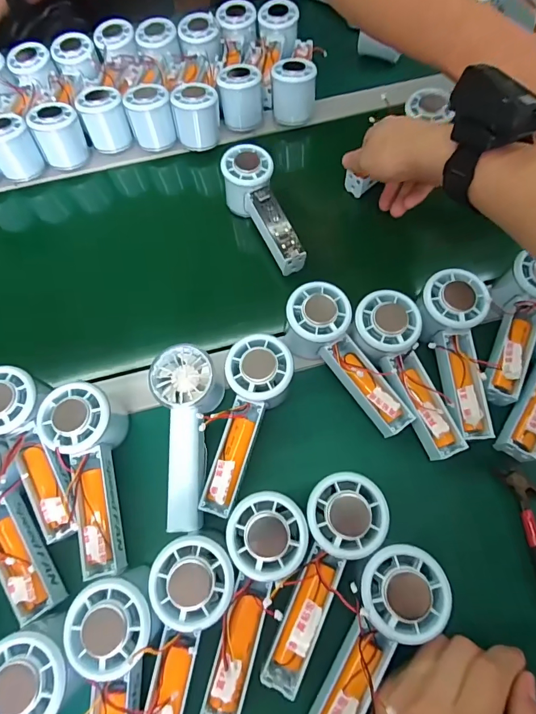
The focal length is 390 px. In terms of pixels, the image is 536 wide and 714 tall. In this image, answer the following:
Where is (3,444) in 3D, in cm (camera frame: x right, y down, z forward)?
(-21.8, 7.2, 32.3)

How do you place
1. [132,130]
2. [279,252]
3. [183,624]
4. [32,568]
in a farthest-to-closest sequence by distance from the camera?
1. [132,130]
2. [279,252]
3. [32,568]
4. [183,624]

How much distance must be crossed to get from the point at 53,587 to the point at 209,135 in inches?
20.44

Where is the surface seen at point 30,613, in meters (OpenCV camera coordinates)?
(-0.175, 0.189, 0.290)

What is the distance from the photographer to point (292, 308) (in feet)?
1.136

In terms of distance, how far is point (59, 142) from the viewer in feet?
1.626

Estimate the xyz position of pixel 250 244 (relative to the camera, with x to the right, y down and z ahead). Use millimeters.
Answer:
(-23, -148, 517)

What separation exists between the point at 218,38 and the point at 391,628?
702mm

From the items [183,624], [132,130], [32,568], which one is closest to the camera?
[183,624]

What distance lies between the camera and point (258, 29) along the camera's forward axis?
0.557m

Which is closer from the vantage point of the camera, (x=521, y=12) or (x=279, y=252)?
(x=279, y=252)

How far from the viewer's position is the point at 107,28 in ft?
1.832

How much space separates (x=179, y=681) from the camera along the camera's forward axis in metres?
0.259

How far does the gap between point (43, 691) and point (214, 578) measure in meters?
0.121

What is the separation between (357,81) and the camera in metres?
0.613

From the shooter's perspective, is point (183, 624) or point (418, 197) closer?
point (183, 624)

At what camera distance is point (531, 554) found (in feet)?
1.038

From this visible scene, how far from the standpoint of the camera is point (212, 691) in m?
0.262

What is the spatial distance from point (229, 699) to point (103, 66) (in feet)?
2.394

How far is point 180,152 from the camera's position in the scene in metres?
0.537

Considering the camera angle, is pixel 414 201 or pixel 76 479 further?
pixel 414 201

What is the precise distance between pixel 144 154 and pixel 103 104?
71 millimetres

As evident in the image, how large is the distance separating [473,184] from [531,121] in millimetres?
55
